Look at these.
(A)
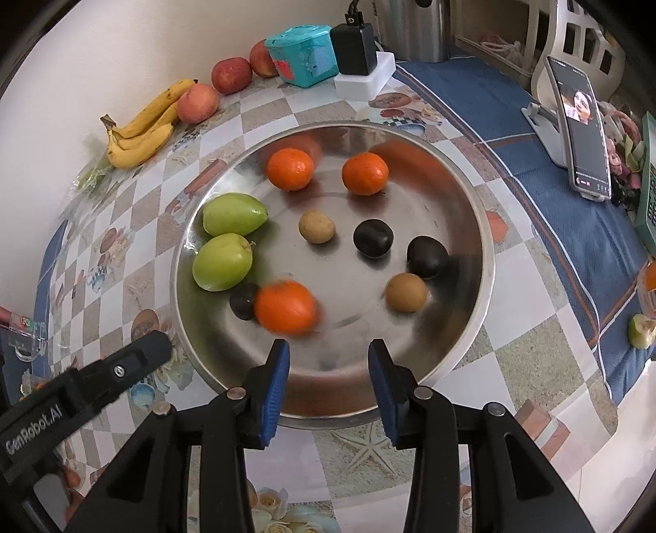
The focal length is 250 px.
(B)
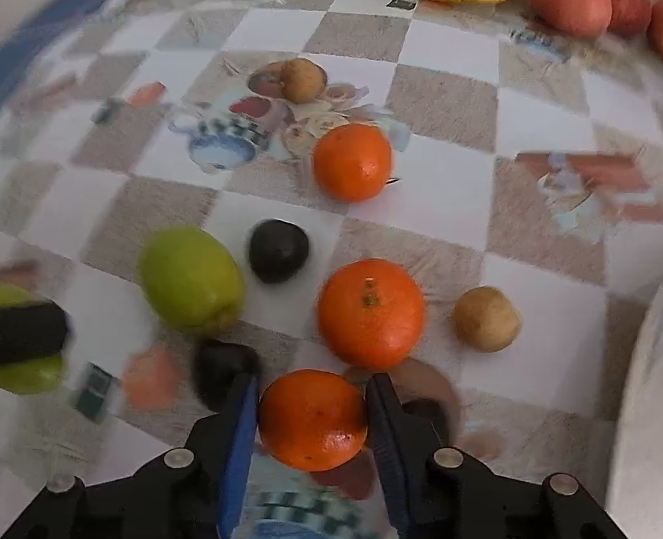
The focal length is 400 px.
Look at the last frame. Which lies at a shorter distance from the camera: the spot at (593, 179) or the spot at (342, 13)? Comparing how far the spot at (593, 179) and the spot at (342, 13) are from the camera, the nearer is the spot at (593, 179).
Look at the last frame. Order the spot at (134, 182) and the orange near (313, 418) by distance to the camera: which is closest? Depth-wise, of the spot at (134, 182) and the orange near (313, 418), the nearer is the orange near (313, 418).
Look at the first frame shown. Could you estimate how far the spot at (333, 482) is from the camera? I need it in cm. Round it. The z-distance from the camera to the spot at (333, 482) is 13 cm.
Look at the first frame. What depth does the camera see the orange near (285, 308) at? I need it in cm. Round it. The image puts the orange near (285, 308) at a depth of 15 cm.
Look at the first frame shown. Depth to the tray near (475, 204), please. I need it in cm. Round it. The tray near (475, 204) appears at a camera distance of 14 cm.
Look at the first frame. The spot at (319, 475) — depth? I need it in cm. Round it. The camera sees the spot at (319, 475) at a depth of 13 cm.
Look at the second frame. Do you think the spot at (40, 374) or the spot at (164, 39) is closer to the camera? Of the spot at (164, 39) and the spot at (40, 374), the one nearer the lens is the spot at (40, 374).
